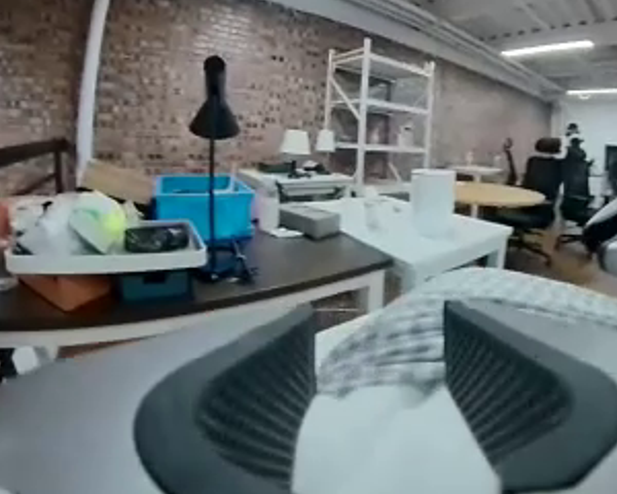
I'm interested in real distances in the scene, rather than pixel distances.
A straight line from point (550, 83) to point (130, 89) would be 6.3 metres long.
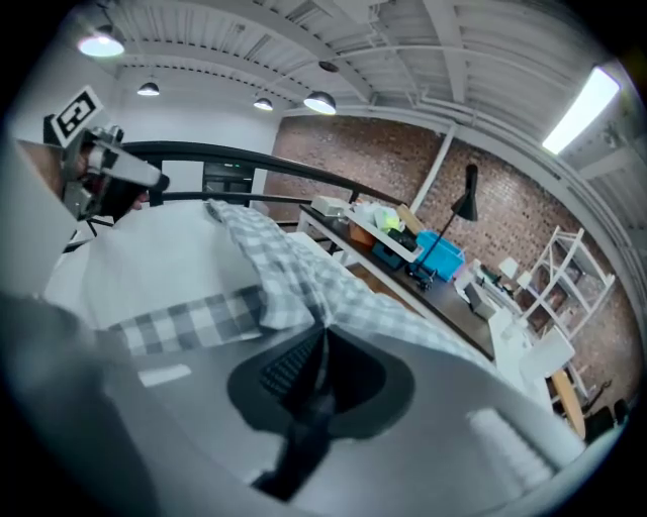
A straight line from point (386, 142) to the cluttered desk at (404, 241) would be 2.9 metres long.
